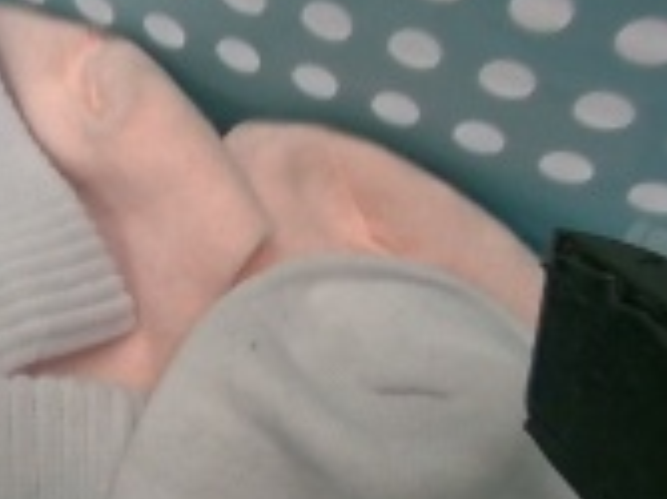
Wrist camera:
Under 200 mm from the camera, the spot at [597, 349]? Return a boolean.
True
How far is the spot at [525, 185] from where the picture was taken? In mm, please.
Roughly 160 mm.
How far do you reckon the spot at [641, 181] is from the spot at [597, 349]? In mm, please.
Roughly 69 mm.
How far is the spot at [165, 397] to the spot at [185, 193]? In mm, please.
Roughly 38 mm.
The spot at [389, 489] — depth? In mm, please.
Roughly 114 mm.
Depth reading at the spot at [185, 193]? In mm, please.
Roughly 140 mm.
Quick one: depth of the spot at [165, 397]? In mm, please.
Roughly 116 mm.
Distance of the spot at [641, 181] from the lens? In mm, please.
Roughly 151 mm.
